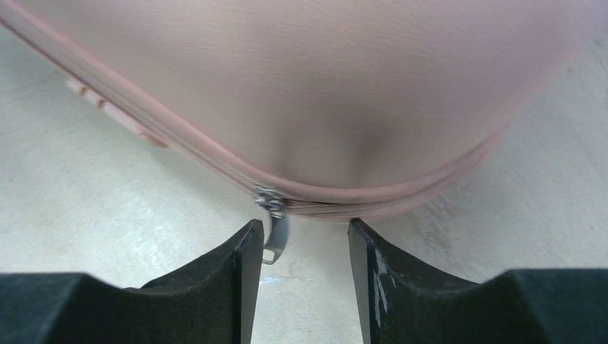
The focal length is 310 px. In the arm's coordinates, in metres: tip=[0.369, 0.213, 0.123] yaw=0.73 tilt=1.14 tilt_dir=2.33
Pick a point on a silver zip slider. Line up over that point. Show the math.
Silver zip slider: at (269, 200)
Going straight down, the gripper lands at: (313, 252)
Error right in the picture ~ -0.015 m
Error up in the picture ~ 0.011 m
Picture right, in the arm's axes = (cos(yaw), sin(yaw)) = (cos(0.73), sin(0.73)) = (0.745, 0.667)
Picture up, in the arm's axes = (-sin(yaw), cos(yaw)) = (-0.667, 0.745)
Move = error right * picture right + error up * picture up = -0.015 * (0.745, 0.667) + 0.011 * (-0.667, 0.745) = (-0.019, -0.002) m
Goal = tip + move = (0.369, 0.213) + (-0.019, -0.002) = (0.350, 0.211) m
Length of the move = sqrt((-0.019)**2 + (-0.002)**2) = 0.019 m
Lined up already (within 0.02 m)? 0.019 < 0.02, so yes
